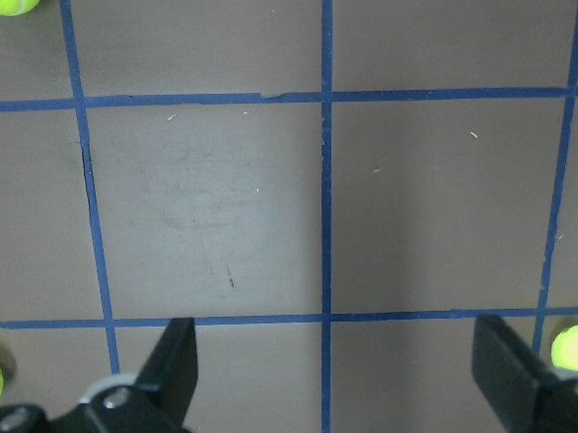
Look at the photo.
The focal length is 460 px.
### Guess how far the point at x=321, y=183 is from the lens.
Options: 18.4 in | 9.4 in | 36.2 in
18.4 in

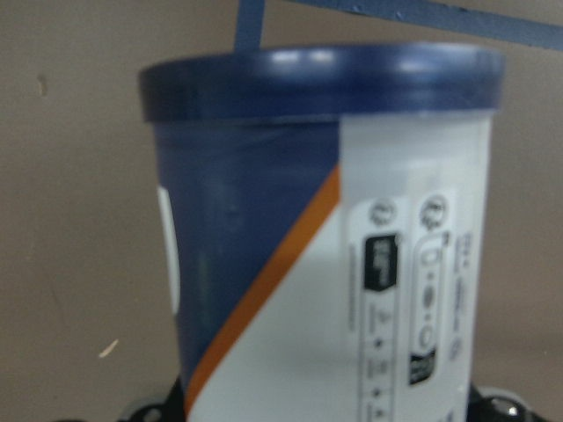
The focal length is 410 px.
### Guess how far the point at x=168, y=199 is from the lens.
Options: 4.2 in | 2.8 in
4.2 in

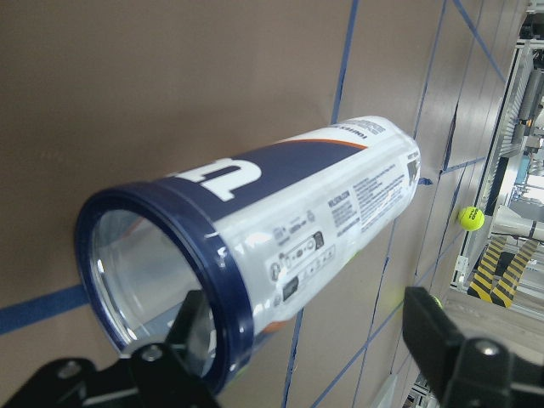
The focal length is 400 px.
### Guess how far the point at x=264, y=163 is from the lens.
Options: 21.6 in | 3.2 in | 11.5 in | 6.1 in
6.1 in

